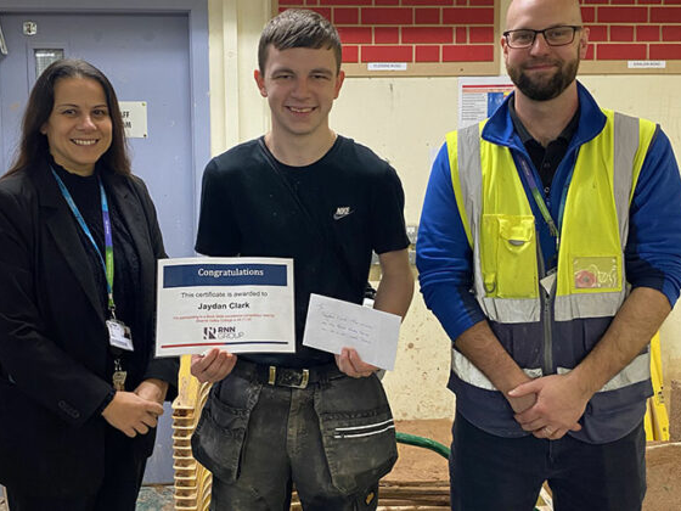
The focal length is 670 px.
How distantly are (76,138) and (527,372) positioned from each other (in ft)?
4.19

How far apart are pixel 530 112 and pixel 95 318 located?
1.21 m

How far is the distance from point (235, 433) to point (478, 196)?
2.70 feet

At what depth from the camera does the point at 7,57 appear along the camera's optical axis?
3.22 meters

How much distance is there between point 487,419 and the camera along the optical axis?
1.67 meters

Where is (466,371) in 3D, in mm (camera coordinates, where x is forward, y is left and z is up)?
(1708, -322, -297)

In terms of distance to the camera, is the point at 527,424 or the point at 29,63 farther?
the point at 29,63

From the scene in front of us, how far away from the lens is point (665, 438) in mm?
3263

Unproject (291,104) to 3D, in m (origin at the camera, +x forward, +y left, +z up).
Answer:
(1.56, 0.12, 0.36)

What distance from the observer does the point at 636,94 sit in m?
3.37

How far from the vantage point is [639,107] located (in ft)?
11.1

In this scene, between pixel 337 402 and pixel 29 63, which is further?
pixel 29 63

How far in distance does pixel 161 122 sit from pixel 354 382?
219 cm

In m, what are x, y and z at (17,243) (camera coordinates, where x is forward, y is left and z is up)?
(1.58, 0.77, 0.03)

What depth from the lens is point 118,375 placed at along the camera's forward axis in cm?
169

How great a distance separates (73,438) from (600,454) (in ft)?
4.24

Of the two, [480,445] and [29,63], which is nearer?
[480,445]

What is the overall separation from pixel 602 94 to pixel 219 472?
274 centimetres

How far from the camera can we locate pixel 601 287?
1613 millimetres

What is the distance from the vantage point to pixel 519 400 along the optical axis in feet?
5.29

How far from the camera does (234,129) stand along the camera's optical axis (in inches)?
128
